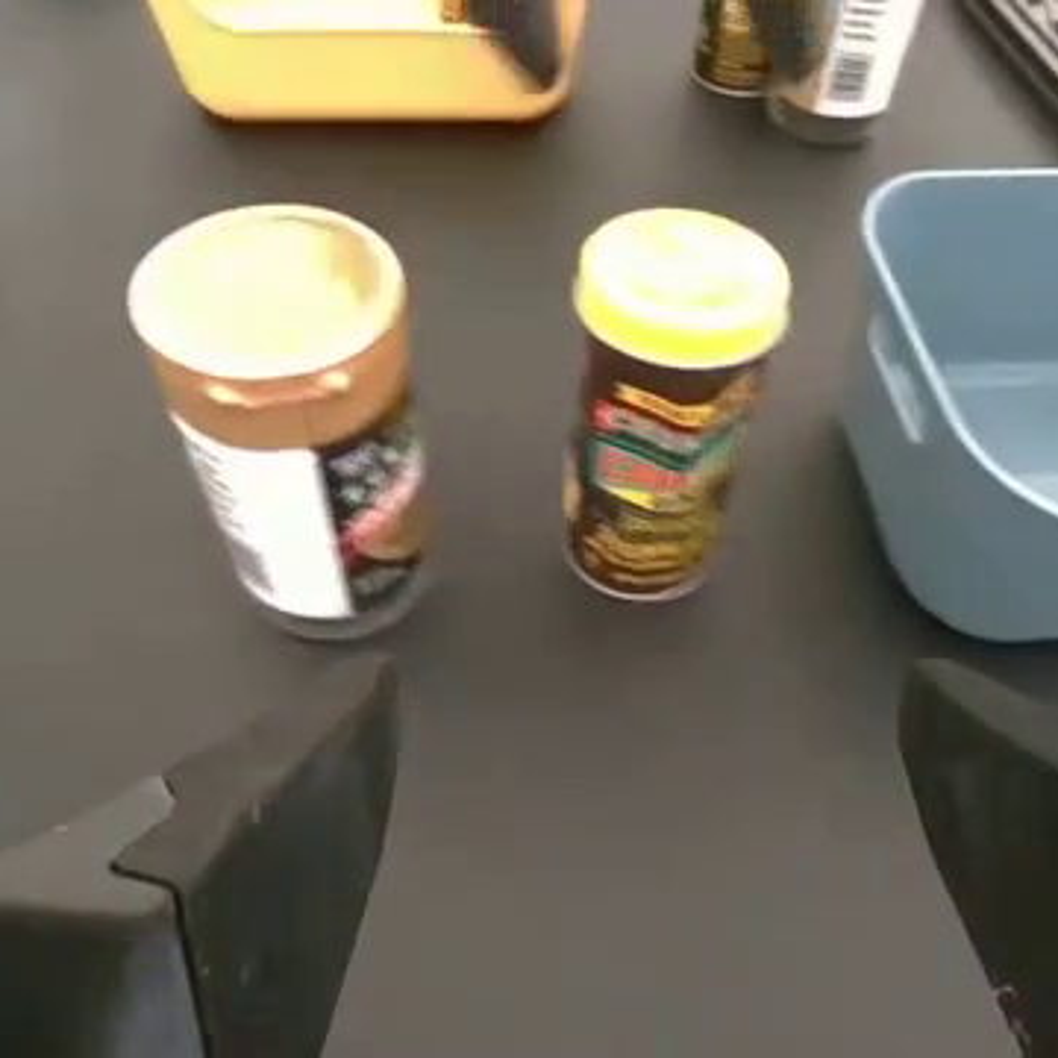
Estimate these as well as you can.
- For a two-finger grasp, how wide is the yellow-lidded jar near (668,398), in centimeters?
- Approximately 4.4 cm.
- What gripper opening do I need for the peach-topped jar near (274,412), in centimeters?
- Just about 5.5 cm.
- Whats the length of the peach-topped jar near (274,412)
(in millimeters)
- Roughly 119 mm at its longest.
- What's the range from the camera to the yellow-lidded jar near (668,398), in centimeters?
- Looks like 22.9 cm.
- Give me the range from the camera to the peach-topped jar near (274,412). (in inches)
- 7.9 in, roughly.
